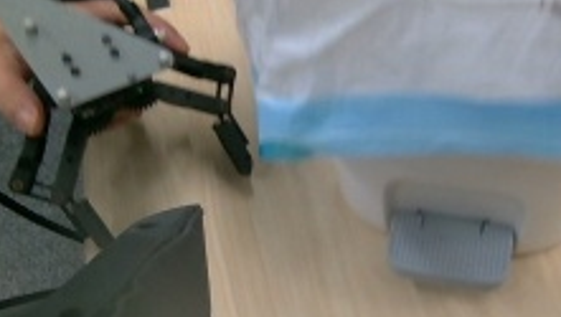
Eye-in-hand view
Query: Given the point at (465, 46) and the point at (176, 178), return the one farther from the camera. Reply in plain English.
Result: Probably the point at (176, 178).
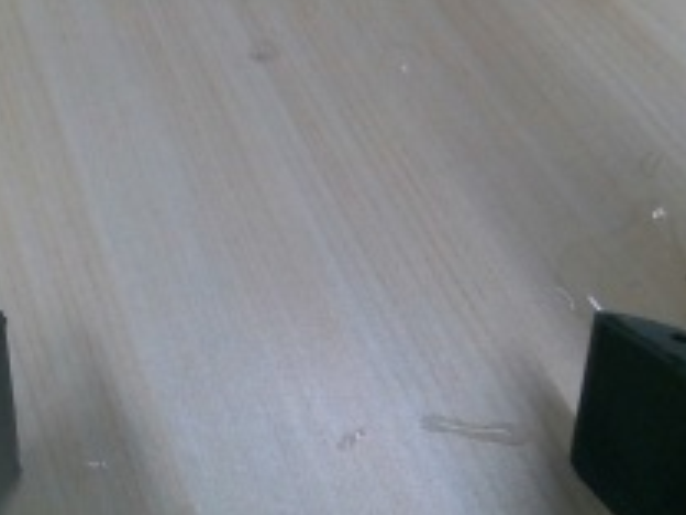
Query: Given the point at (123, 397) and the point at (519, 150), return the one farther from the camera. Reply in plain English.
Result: Probably the point at (519, 150).
